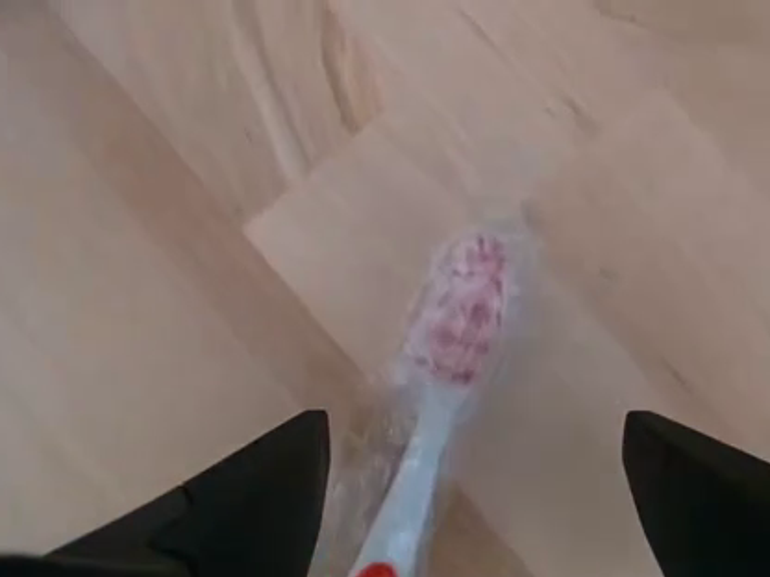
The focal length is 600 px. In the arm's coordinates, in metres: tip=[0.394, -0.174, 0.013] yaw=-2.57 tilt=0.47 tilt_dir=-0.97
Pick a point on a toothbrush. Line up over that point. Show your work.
Toothbrush: pixel (452, 339)
Where the gripper would land: (481, 441)
Offset right in the image ≈ -0.005 m
Offset up in the image ≈ 0.019 m
Image right, in the arm's axes = (cos(yaw), sin(yaw)) = (cos(-2.57), sin(-2.57)) = (-0.841, -0.541)
Image up, in the arm's axes = (-sin(yaw), cos(yaw)) = (0.541, -0.841)
Move = offset right · image right + offset up · image up = -0.005 · (-0.841, -0.541) + 0.019 · (0.541, -0.841) = (0.014, -0.013) m
Target = tip + move = (0.394, -0.174) + (0.014, -0.013) = (0.408, -0.187) m
Length of the move = √(0.014² + (-0.013)²) = 0.019 m
Lined up already (within 0.02 m)? 0.019 < 0.02, so yes
